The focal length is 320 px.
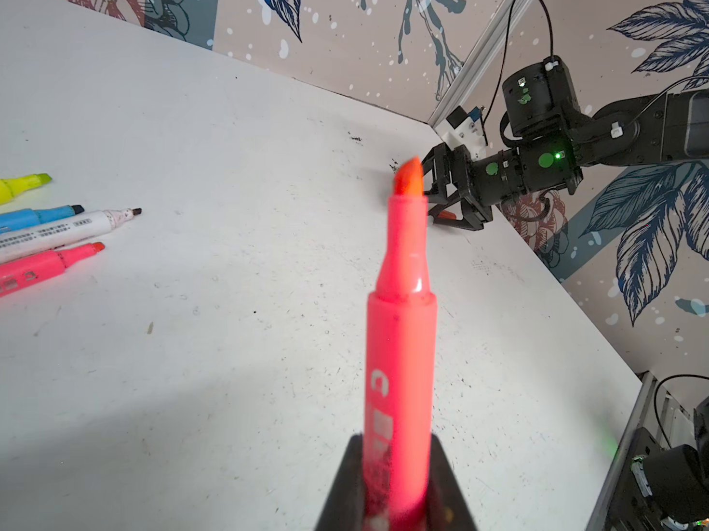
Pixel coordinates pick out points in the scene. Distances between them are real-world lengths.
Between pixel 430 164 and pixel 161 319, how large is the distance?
0.31 meters

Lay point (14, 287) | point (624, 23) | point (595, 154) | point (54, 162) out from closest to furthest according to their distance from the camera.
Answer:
point (14, 287)
point (54, 162)
point (595, 154)
point (624, 23)

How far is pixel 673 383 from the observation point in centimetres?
53.9

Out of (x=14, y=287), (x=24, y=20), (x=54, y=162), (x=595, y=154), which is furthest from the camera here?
(x=24, y=20)

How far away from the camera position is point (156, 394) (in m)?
0.21

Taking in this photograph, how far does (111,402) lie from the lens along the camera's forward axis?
0.20 m

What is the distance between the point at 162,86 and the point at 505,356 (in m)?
0.50

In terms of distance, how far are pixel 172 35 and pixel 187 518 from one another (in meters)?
0.58

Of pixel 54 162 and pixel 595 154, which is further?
pixel 595 154

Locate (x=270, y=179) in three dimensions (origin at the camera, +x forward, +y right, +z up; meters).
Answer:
(0.387, -0.094, 0.092)

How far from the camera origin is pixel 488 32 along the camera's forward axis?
0.73 m

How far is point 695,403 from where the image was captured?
1.701 ft

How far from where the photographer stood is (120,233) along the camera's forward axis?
0.26m

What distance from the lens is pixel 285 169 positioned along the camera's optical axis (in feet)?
1.36

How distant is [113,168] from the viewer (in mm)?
297

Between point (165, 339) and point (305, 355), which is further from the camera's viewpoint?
point (305, 355)

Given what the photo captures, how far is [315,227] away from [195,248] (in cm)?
12.5

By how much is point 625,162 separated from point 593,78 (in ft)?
1.46

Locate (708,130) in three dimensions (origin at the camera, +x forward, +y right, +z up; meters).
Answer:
(0.249, 0.311, 0.111)

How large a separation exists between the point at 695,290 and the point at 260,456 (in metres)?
0.72

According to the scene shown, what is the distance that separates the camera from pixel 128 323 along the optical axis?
0.748 feet

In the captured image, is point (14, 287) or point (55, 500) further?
point (14, 287)

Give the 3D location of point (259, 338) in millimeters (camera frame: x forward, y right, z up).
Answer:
(261, -71, -52)
